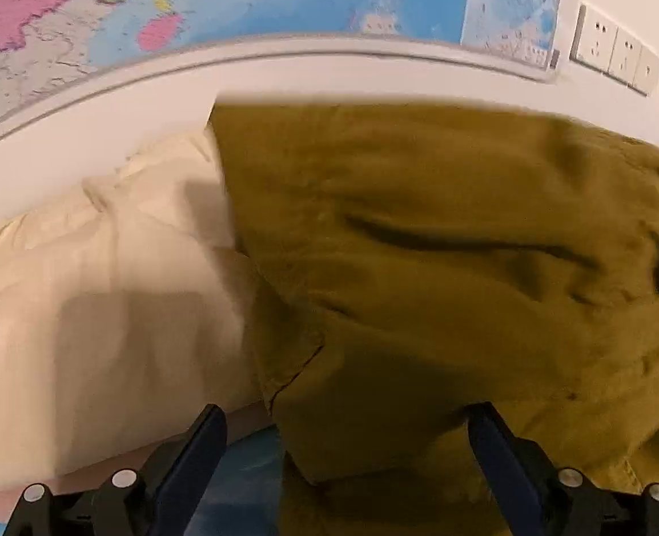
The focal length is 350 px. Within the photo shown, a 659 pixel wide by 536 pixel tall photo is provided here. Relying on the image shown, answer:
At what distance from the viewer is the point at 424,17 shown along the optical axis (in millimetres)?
263

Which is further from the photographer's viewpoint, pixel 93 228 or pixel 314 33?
pixel 314 33

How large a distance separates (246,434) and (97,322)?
0.096 m

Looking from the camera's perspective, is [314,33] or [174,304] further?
[314,33]

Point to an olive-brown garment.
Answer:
(458, 286)

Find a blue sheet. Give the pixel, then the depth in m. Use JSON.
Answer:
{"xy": [230, 520], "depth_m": 0.137}

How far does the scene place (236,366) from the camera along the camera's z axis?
15.5 centimetres

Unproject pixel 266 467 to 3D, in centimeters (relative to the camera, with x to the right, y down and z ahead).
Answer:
(-3.4, 10.2, 16.0)

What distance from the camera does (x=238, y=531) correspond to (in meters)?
0.134

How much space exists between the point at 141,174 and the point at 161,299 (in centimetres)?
11.5

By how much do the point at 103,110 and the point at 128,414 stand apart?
26.1cm

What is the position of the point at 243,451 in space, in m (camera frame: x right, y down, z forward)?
(-0.047, 0.096, 0.165)

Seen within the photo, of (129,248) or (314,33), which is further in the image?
(314,33)

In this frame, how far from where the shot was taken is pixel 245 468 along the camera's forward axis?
159 millimetres

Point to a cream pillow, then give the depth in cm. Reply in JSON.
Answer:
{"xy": [57, 321], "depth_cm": 12.9}

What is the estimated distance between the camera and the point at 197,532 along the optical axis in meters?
0.131

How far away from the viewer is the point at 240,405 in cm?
16.0

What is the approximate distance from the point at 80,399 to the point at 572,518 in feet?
0.572

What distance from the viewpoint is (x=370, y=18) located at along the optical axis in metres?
0.257

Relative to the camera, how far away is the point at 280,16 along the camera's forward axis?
0.239 m
